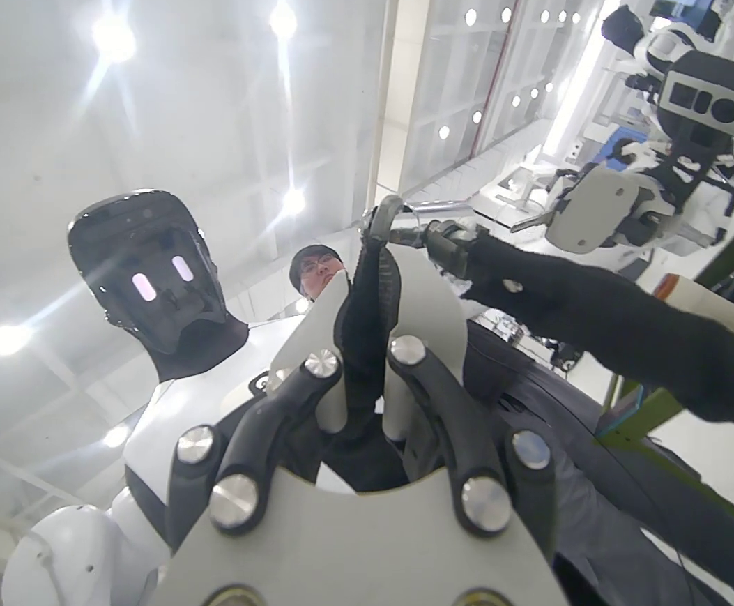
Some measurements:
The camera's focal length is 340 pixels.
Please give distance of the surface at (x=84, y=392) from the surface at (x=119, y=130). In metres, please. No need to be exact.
around 3.23 metres

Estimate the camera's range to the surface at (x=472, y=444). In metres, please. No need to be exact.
around 0.07 metres

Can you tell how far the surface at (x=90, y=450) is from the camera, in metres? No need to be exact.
around 4.51 metres

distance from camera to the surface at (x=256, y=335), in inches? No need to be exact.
around 18 inches

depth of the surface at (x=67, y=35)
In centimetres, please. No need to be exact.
around 242 centimetres

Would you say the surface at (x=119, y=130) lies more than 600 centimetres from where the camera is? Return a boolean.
false

